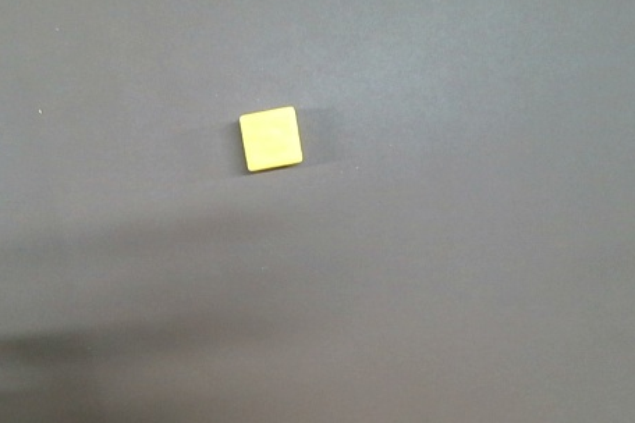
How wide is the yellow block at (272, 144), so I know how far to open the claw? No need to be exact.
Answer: 5 cm.
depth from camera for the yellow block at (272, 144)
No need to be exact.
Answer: 49 cm.
